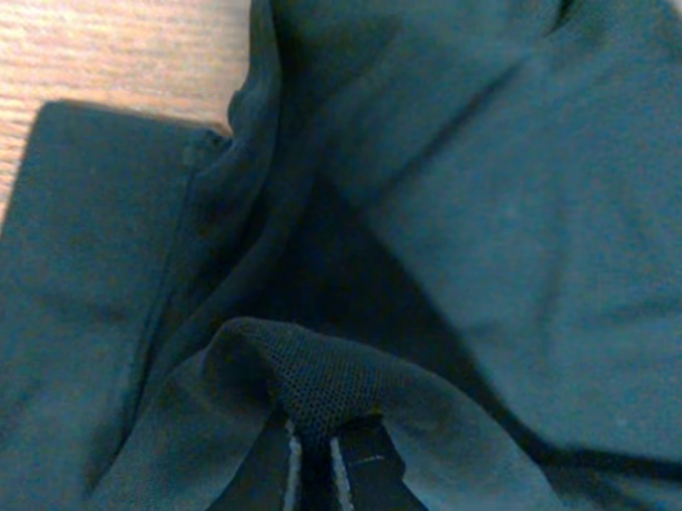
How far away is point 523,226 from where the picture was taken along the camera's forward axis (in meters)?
0.225

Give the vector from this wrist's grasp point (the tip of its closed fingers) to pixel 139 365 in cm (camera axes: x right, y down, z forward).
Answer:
(-7.2, 0.9, 8.0)

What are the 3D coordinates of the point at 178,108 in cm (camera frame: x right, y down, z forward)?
(-7.1, -6.4, 19.7)

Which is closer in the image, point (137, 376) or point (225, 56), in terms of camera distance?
point (137, 376)

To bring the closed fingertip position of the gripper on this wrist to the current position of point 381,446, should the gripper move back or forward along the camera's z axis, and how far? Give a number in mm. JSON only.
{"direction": "back", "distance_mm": 24}

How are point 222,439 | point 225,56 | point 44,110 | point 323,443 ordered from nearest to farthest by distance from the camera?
point 323,443 < point 222,439 < point 44,110 < point 225,56

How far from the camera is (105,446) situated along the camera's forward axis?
0.169m

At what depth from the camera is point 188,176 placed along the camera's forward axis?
0.621 ft

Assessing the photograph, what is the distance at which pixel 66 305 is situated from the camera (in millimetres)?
173

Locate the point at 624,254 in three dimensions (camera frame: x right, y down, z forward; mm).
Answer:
(143, 0, 239)

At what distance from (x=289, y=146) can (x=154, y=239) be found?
0.069 metres

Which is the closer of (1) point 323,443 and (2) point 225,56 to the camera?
(1) point 323,443

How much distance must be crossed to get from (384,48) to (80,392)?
0.640 feet

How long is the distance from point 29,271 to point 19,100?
2.85 inches

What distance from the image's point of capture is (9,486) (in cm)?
16.2

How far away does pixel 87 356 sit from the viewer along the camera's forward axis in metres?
0.172

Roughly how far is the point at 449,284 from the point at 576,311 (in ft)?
0.222

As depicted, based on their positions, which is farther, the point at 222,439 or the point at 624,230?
the point at 624,230

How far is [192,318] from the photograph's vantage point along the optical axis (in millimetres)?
179

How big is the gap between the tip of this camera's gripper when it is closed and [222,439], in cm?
8.3

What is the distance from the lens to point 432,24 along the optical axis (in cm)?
22.0

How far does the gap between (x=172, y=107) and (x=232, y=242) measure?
0.066m

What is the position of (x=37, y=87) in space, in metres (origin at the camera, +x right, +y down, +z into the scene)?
(-0.127, -0.071, 0.185)

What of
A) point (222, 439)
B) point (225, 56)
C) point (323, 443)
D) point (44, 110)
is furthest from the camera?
point (225, 56)

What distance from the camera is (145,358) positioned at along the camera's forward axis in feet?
0.575

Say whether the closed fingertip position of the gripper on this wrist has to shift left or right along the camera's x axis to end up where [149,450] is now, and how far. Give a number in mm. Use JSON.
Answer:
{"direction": "left", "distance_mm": 63}

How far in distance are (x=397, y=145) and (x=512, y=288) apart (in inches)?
3.37
